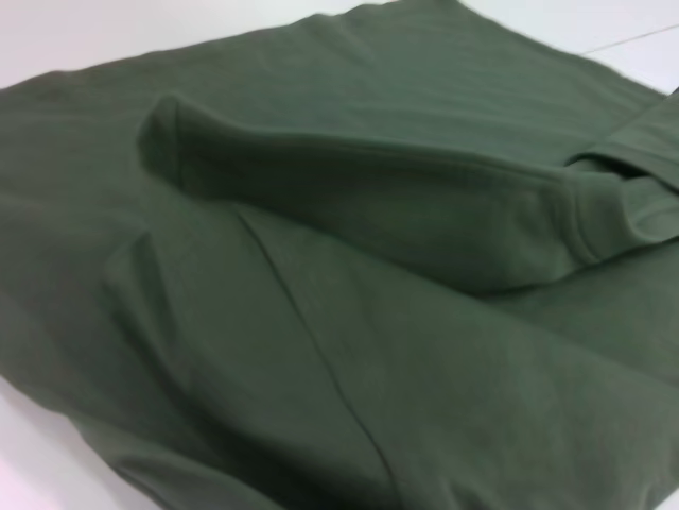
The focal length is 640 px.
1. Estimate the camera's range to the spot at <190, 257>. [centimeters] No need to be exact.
About 29 cm
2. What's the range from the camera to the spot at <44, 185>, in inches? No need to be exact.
About 13 in
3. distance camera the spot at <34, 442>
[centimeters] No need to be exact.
About 23 cm
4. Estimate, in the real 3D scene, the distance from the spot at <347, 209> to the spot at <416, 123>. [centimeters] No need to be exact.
About 13 cm
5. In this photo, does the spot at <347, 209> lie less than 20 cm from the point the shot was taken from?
No
